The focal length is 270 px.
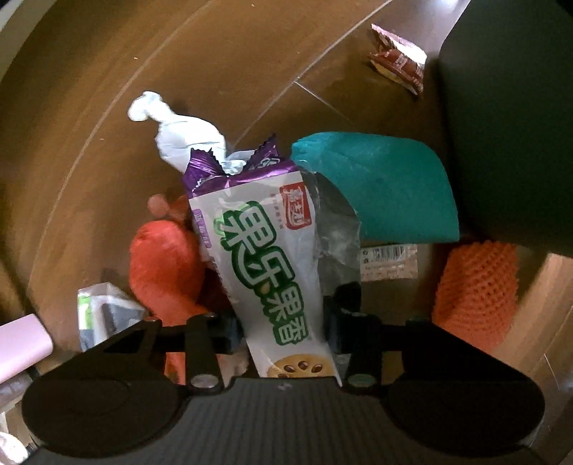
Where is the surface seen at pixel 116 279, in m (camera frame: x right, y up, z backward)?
(-0.149, -0.034, -0.200)

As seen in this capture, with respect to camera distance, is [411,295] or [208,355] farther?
[411,295]

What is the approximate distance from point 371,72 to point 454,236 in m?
0.144

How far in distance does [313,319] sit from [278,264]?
3.0cm

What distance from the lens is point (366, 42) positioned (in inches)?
6.83

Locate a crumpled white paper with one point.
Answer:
(179, 133)

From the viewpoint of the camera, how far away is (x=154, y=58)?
17.8cm

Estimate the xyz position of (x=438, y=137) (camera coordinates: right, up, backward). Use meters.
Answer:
(0.127, 0.086, -0.182)

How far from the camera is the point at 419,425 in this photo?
4.4 cm

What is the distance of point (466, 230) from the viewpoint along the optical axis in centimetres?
18.2

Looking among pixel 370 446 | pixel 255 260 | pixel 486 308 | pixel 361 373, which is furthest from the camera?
pixel 486 308

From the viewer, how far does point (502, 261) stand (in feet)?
0.493

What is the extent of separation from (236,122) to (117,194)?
11.6 cm

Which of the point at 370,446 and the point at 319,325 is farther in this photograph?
the point at 319,325

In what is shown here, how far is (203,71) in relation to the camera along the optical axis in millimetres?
178

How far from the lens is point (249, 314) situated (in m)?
0.109

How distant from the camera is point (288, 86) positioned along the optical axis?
0.179m

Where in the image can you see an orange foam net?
[477,293]
